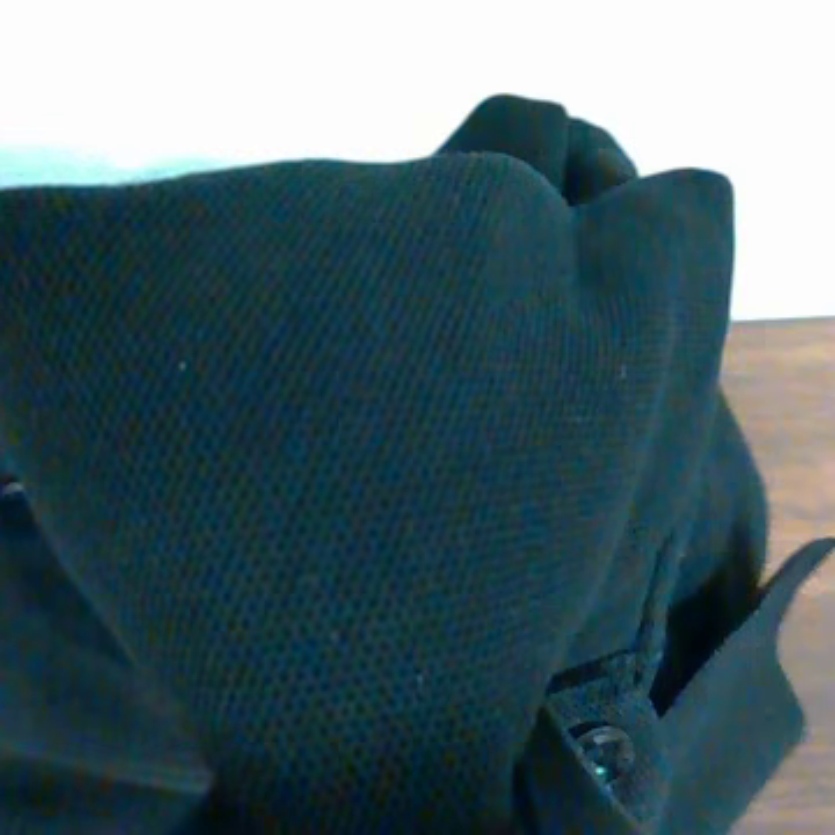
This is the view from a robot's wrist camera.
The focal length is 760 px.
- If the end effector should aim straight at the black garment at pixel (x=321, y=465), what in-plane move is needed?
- Left: 0.7 centimeters, up: 3.8 centimeters.
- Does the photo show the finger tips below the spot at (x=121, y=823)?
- No.
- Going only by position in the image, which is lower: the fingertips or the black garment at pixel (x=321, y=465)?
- The fingertips.
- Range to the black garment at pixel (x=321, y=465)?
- 6.9 centimeters.
